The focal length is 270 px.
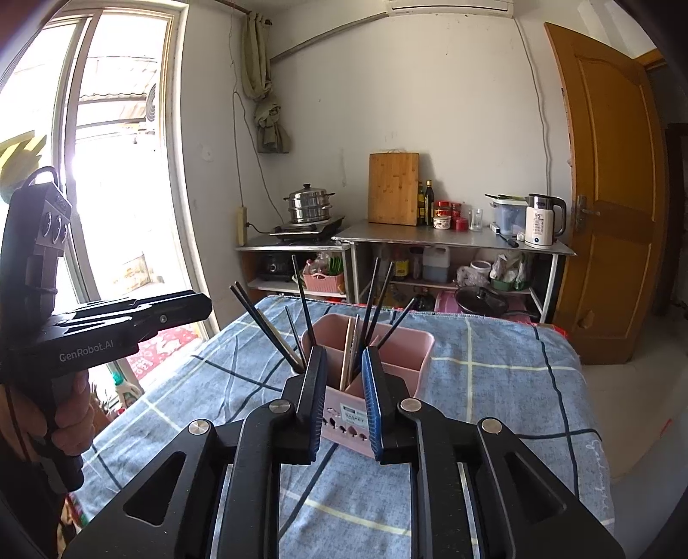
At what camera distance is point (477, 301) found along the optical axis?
1211 mm

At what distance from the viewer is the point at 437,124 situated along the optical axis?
1.26 meters

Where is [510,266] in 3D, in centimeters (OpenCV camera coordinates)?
(96.3, -12.7, 129.4)

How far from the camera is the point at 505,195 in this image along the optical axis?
115.1 centimetres

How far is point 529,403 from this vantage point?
0.30 metres

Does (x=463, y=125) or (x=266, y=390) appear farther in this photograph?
(x=463, y=125)

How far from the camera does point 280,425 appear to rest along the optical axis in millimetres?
69

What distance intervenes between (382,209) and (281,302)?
1.06 meters

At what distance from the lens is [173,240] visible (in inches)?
49.50

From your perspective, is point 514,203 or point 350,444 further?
point 514,203

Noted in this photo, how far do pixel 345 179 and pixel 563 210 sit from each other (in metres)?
1.29

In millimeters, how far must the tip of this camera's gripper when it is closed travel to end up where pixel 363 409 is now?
153

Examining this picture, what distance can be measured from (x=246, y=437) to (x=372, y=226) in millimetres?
1493

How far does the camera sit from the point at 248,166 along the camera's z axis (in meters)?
1.49

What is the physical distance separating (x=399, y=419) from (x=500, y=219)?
56.75 inches

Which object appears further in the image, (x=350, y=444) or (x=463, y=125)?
(x=463, y=125)

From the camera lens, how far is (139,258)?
3082 mm

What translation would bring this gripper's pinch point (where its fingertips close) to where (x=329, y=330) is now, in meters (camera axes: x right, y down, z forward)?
(-0.018, 0.017, 0.215)

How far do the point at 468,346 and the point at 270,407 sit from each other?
471mm

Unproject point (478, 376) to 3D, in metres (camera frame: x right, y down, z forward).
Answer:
(0.227, 0.145, 0.383)

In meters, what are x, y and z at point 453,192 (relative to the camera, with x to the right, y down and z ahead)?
(0.649, -0.564, 1.388)

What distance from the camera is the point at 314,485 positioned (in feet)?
0.81

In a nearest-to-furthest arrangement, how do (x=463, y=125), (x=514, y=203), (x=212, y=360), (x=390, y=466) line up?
(x=390, y=466) < (x=212, y=360) < (x=514, y=203) < (x=463, y=125)

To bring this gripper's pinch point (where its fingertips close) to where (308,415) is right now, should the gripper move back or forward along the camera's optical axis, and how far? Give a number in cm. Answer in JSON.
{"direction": "back", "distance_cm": 5.3}

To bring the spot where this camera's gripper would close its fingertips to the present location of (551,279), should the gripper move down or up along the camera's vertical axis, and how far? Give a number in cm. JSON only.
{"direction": "up", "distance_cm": 7.9}

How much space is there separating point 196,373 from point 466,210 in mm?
1524

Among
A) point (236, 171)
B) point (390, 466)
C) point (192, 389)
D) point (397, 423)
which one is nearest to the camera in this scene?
point (397, 423)
